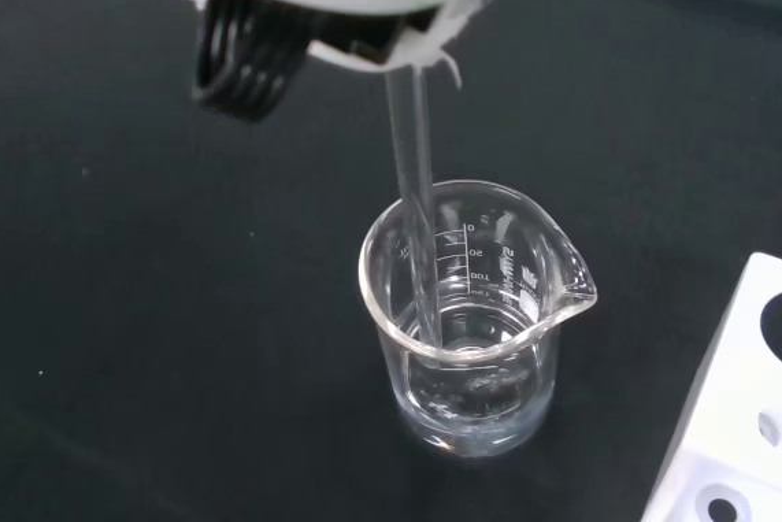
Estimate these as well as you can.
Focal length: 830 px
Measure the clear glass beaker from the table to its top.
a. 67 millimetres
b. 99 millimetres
b
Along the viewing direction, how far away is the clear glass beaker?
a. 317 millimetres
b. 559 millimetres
a
